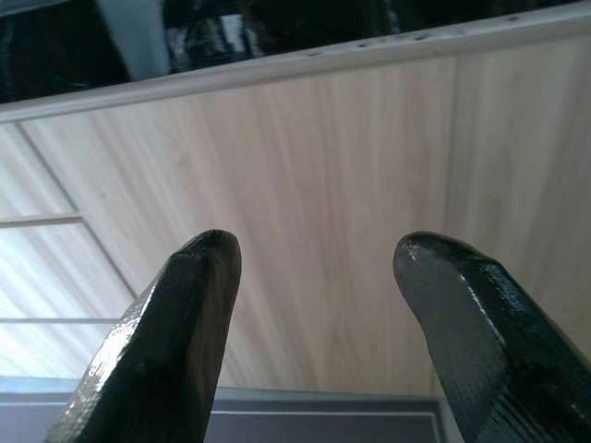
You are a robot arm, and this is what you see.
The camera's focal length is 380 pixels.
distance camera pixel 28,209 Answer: 63.1 centimeters
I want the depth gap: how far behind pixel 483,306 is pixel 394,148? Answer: 36.0 centimeters
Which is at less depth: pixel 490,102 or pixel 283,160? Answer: Pixel 490,102
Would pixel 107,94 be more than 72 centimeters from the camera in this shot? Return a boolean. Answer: False
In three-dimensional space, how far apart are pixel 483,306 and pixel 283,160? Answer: 40.8 centimeters
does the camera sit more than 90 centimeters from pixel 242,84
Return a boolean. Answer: False
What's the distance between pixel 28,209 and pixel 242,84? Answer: 47.4 centimeters
